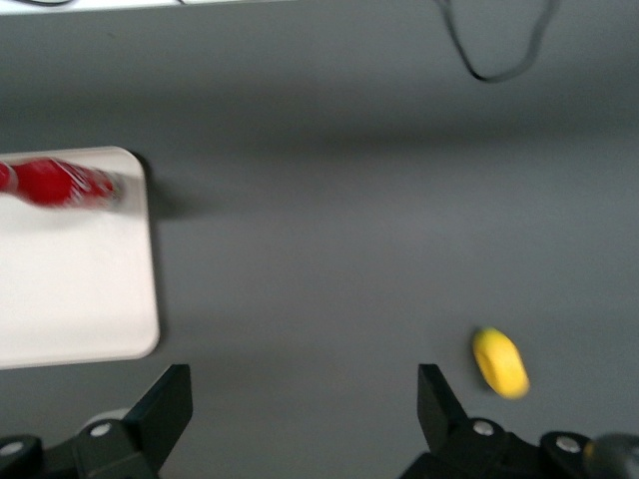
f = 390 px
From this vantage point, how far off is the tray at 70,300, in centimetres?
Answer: 48.6 cm
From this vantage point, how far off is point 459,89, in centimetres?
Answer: 49.6 cm
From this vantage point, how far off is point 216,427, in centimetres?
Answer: 50.0 cm
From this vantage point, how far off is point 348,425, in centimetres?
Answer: 50.7 cm
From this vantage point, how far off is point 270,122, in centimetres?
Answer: 48.9 cm
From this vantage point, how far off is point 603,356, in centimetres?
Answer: 51.7 cm
